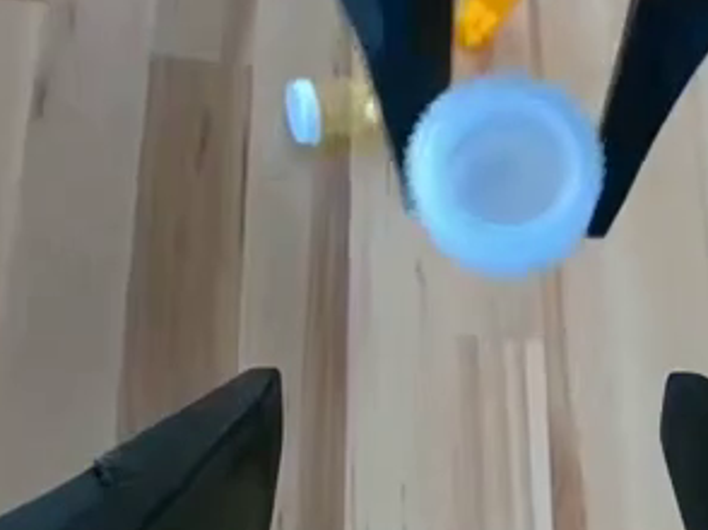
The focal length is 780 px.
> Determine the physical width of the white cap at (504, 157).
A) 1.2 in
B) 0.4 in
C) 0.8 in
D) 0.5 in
A
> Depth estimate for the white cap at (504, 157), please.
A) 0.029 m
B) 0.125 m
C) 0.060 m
B
